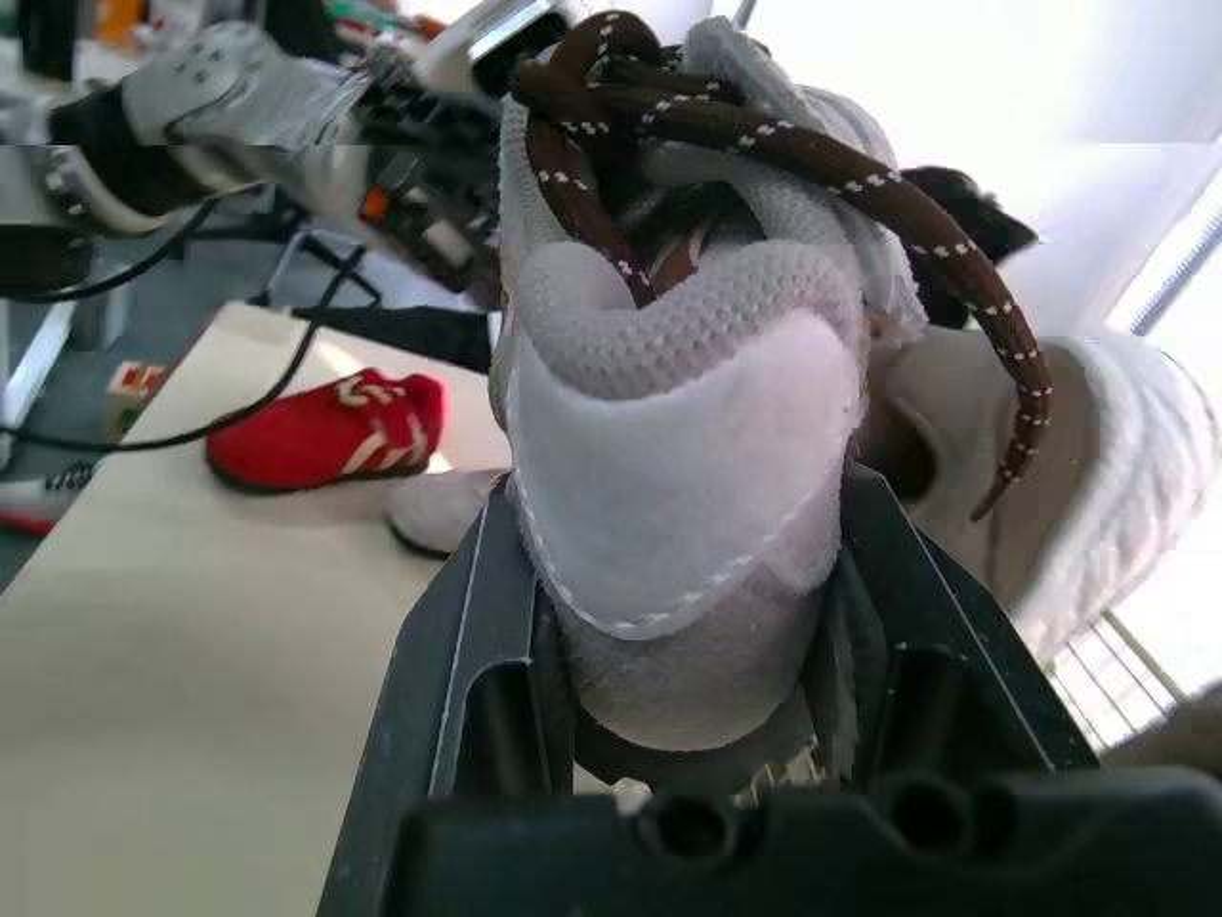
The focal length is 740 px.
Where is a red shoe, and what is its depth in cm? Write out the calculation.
Pixel: (363, 428)
Opposite edges: (207, 447), (442, 415)
Apparent span = sqrt((442 - 207)^2 + (447 - 415)^2) = 237 px
Actual span ≈ 15.8 cm
Distance = focal length * actual span / apparent span = 740 * 15.8 / 237 = 49.3 cm
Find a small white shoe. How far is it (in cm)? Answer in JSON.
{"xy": [434, 507], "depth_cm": 49.0}
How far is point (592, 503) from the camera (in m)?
0.062
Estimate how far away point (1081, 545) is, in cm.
24.6
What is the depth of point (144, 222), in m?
0.337
